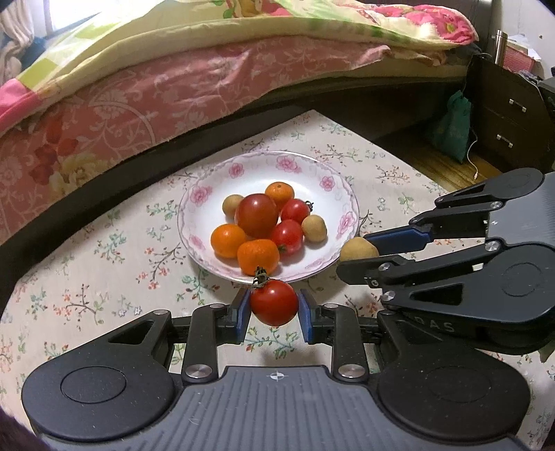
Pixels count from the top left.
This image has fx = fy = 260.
- Looking from the camera, where would a wedge on the small red tomato seen at (273, 302) stop it from drifting sideways into the longan seen at (357, 249), right or left?
- Right
- Rotate this picture by 180°. Which side is the longan seen at (357, 249) on relative to the small red tomato seen at (273, 302), left or right?
- Left
